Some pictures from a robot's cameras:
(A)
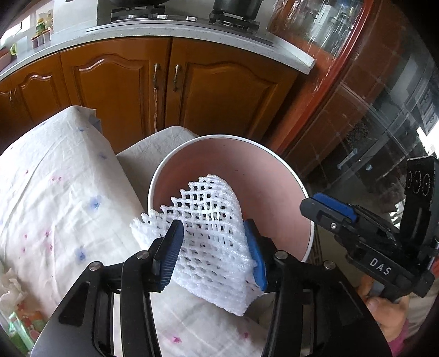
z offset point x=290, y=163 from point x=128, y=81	16.7cm
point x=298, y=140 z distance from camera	59.0cm
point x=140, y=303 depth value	4.6cm
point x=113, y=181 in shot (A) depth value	18.6cm
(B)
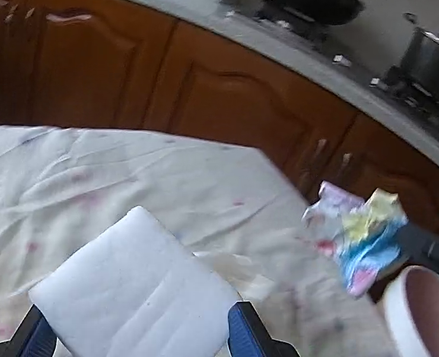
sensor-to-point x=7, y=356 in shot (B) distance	7.0cm
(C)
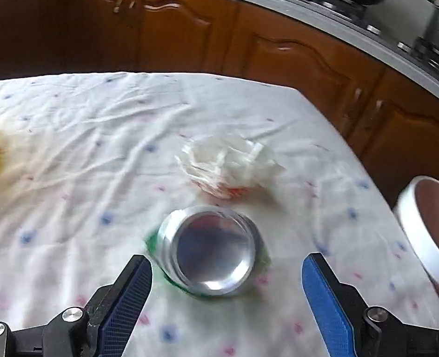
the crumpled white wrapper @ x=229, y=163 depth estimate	25.1cm
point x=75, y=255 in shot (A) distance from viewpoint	12.4cm
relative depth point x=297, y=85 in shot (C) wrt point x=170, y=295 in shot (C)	61.3cm
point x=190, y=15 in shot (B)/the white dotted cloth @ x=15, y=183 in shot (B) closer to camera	the white dotted cloth @ x=15, y=183 in shot (B)
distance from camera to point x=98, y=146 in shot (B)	39.6cm
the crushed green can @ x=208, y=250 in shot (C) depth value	15.2cm
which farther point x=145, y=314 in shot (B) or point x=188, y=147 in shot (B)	point x=188, y=147 in shot (B)
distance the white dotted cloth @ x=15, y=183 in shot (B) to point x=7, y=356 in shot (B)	27.3cm
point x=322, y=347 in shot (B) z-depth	30.1cm
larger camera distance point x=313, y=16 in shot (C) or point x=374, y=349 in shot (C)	point x=313, y=16 in shot (C)
